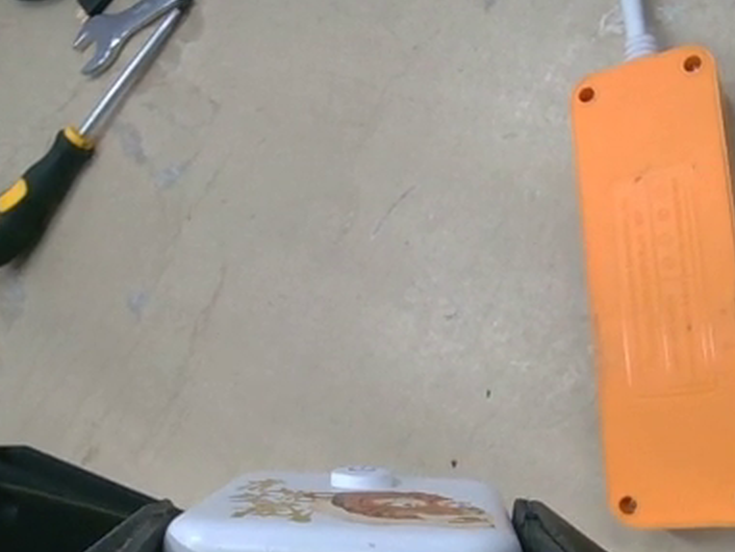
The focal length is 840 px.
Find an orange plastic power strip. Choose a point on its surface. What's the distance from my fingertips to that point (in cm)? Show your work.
Where the fingertips would meet: pixel (344, 509), depth ≈ 14.8 cm
Orange plastic power strip: pixel (684, 431), depth ≈ 26.5 cm
Forward = object depth - fingertip depth = 26.5 - 14.8 = 11.7 cm
Right of the fingertips ≈ 10.6 cm
Down from the fingertips ≈ -0.4 cm
Distance = √(forward² + right² + down²) = √(11.7² + 10.6² + (-0.4)²) = 15.8 cm
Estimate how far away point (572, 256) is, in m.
0.323
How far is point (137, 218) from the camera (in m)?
0.456
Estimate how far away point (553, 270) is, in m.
0.327
